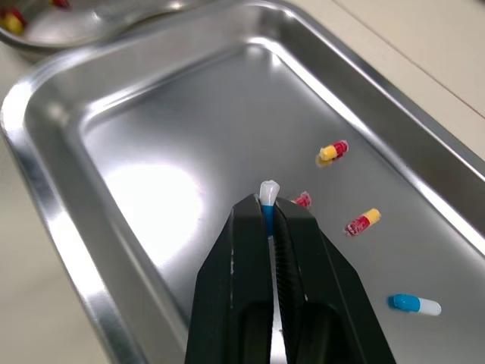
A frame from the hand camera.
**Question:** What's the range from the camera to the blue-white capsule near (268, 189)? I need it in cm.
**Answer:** 10.5cm

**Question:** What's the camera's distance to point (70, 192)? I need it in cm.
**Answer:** 15.4cm

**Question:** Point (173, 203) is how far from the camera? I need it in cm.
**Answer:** 17.2cm

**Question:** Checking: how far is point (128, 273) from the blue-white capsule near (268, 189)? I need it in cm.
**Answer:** 8.7cm

